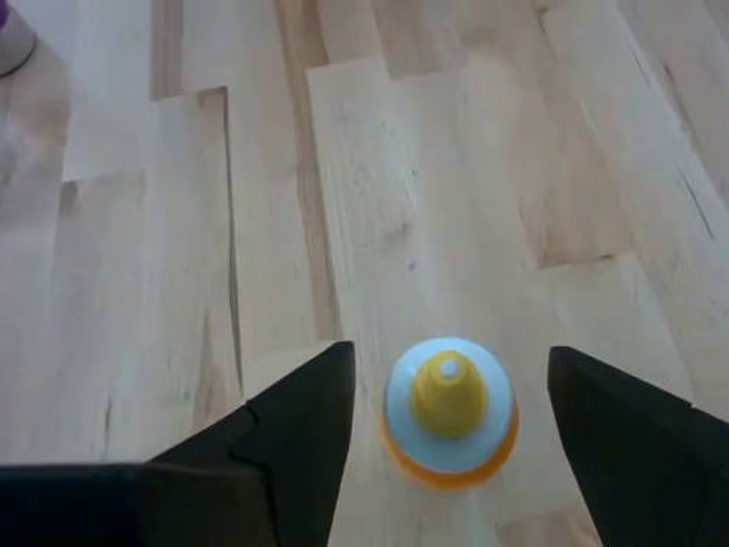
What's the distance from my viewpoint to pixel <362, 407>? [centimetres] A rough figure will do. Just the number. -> 19
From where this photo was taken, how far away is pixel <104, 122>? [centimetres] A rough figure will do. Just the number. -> 28
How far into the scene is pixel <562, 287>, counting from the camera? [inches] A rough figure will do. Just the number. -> 8
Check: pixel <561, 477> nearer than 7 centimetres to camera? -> No
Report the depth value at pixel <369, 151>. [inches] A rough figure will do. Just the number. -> 10
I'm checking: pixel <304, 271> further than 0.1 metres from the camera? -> Yes
